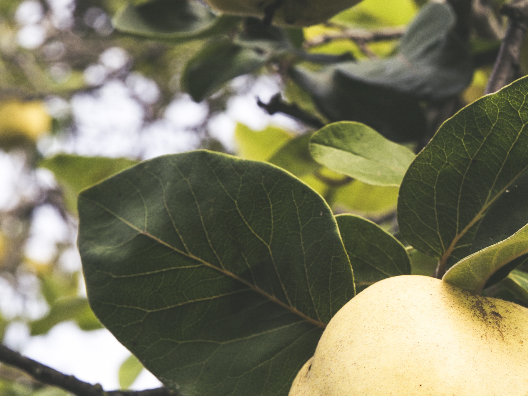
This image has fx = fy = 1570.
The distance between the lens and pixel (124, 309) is 0.448 metres.
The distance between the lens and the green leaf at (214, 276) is 0.452 metres.
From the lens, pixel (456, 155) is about 0.432 metres away.
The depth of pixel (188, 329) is 0.457 metres.
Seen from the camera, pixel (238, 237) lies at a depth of 0.446 metres.
